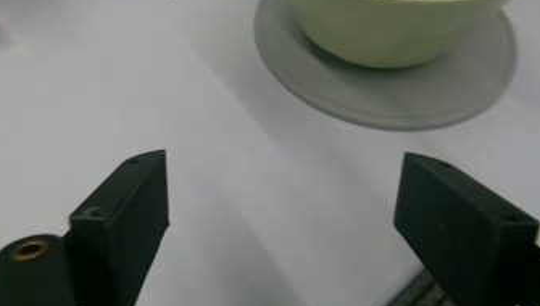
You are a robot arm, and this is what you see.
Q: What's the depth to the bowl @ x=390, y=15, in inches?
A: 5.7 inches
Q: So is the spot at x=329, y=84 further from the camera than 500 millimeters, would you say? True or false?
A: false
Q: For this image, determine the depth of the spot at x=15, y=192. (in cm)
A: 16.5 centimeters
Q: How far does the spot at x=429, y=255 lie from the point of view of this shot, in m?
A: 0.088 meters
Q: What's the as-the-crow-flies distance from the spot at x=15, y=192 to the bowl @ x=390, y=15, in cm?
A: 19.1 centimeters
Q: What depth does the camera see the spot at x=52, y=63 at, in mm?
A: 206 millimeters
